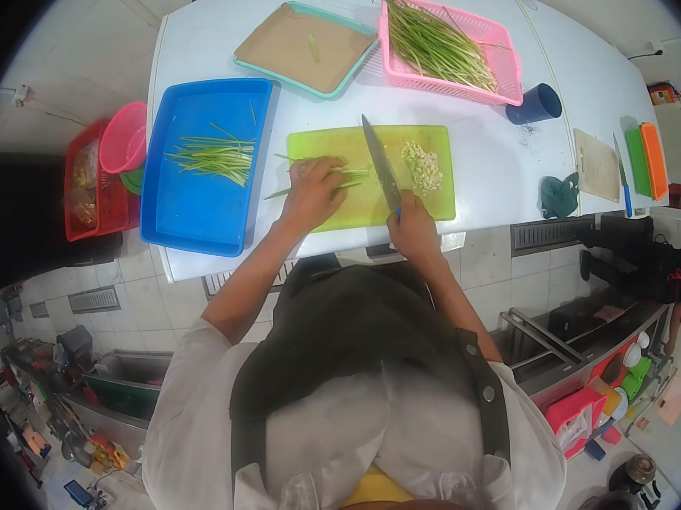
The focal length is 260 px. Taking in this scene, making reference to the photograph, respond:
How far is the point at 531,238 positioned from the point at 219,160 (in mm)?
1951

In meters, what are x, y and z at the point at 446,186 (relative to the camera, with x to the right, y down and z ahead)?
(0.217, -0.143, 0.498)

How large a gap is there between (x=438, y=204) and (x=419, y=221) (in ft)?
0.364

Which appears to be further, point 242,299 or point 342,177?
point 342,177

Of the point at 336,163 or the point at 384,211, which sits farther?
the point at 384,211

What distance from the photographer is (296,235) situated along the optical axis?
0.427m

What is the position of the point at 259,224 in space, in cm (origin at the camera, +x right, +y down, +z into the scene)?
(-16.9, -6.3, 52.4)

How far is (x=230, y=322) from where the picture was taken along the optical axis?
38.8 cm

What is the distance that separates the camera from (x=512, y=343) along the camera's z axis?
4.740 ft

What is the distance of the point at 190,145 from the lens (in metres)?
0.475

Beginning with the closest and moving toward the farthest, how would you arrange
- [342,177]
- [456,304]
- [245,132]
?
[456,304] < [342,177] < [245,132]

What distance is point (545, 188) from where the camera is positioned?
487mm

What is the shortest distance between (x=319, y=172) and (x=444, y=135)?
282 millimetres

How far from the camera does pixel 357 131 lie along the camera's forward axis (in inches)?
18.92

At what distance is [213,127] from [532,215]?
78.9 cm

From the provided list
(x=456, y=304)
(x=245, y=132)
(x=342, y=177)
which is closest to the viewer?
(x=456, y=304)

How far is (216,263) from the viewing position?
521 millimetres

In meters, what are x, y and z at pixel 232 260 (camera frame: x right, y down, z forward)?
(-0.226, 0.011, 0.517)

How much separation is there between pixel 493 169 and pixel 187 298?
75.63 inches

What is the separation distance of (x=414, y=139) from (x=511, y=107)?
0.288 m

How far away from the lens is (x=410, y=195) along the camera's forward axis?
45.1 centimetres

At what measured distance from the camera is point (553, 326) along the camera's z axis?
1.545m

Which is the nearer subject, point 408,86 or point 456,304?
point 456,304
